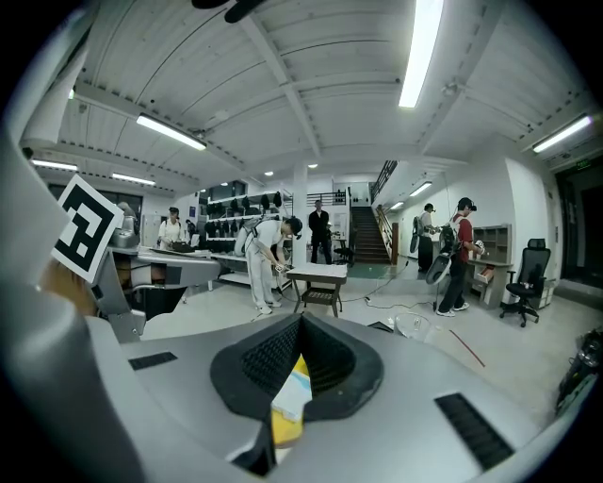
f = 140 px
the low table at pixel [319, 278] depth: 1.35 m
pixel [193, 161] depth: 2.60 m
pixel [398, 204] depth: 4.35 m
pixel [368, 280] depth: 2.45 m
pixel [188, 157] depth: 2.39 m
pixel [334, 150] depth: 2.45 m
